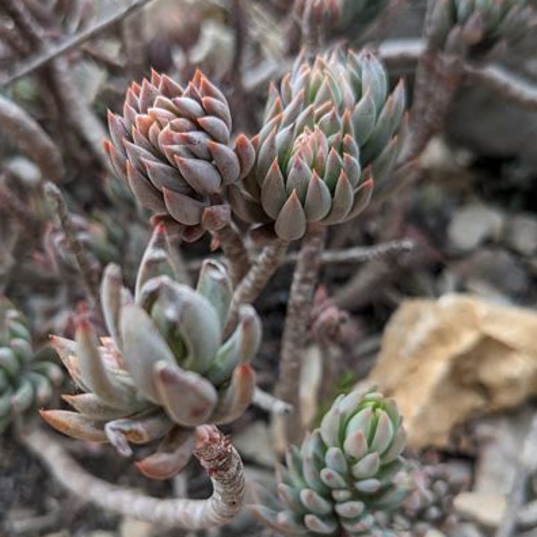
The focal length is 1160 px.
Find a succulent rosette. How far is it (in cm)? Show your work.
Position in the image: (160, 361)
Endpoints: (111, 442), (220, 266)
Apparent size = √((220 − 111)² + (442 − 266)²) = 207 px
Real size ≈ 2.6 cm
Depth = focal length × real size / apparent size = 1160 × 2.6 / 207 = 14.6 cm
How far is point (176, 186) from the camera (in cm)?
15.4
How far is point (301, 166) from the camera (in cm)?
15.4
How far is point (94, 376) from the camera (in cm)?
14.3
